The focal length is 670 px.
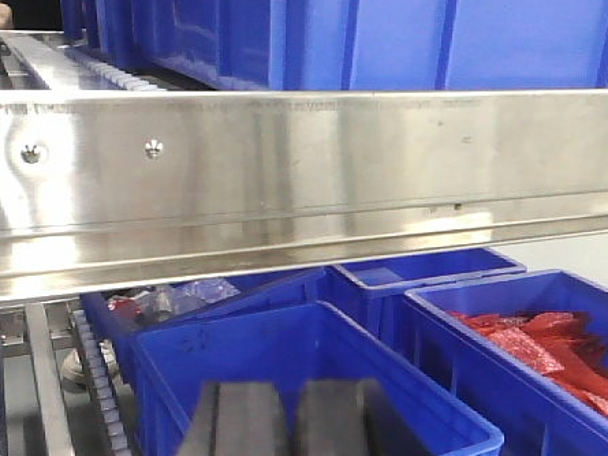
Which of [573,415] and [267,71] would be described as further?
[573,415]

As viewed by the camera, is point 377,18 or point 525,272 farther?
point 525,272

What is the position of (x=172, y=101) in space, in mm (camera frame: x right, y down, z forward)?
(-64, -61, 328)

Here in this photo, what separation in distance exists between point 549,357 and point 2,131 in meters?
0.93

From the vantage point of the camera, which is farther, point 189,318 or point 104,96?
point 189,318

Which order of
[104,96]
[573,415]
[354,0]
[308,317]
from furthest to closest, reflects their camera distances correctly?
[308,317], [573,415], [354,0], [104,96]

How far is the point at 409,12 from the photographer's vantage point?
0.40 meters

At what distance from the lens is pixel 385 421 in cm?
10.3

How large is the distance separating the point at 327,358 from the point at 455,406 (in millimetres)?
273

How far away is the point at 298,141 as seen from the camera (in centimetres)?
36.3

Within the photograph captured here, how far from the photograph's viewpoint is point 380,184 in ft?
1.29

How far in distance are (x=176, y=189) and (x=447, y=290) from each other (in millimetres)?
833

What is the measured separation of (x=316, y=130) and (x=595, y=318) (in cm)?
92.6

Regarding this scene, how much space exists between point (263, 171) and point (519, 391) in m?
0.65

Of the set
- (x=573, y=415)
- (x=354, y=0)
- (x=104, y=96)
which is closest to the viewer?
(x=104, y=96)

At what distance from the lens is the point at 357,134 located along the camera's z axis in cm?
37.6

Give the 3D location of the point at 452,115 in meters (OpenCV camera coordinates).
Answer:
(0.086, -0.066, 0.398)

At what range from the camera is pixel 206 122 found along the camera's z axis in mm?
338

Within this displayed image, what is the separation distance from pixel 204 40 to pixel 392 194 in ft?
0.78

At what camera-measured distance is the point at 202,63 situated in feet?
1.81

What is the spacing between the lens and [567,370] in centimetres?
102.4

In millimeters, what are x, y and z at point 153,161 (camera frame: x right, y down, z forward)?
(-75, -33, 333)

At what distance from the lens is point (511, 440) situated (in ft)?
3.00
